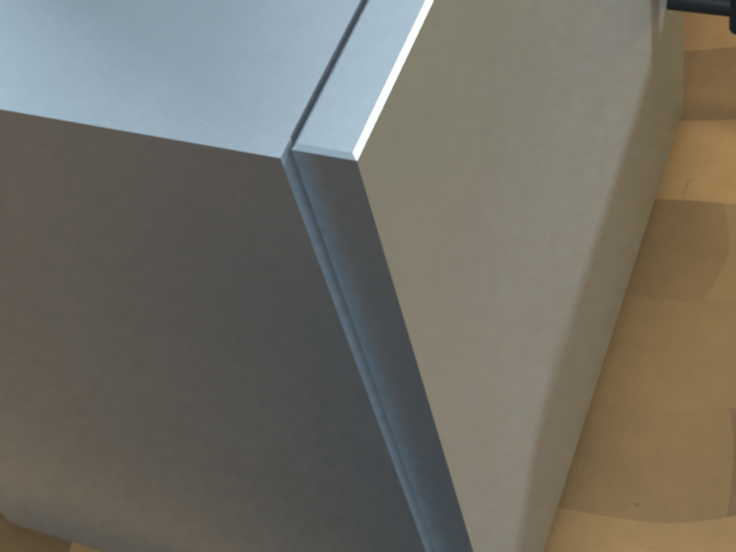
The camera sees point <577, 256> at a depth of 17.8 inches.
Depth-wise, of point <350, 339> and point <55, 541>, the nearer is point <350, 339>.
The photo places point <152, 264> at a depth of 12.0 inches.
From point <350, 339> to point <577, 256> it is 6.7 inches.
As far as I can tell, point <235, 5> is 10.9 inches from the camera.
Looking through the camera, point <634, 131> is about 20.0 inches away.
